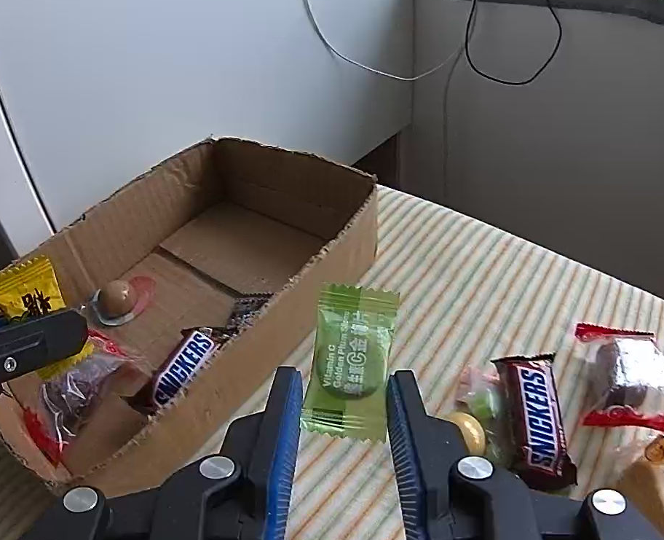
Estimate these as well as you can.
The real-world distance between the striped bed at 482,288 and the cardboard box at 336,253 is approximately eleven centimetres.
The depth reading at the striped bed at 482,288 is twenty-nine centimetres.
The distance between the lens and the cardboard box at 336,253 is twenty-four centimetres.
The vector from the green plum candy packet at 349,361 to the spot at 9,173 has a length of thirty centimetres.
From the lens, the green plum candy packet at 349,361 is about twelve centimetres away.
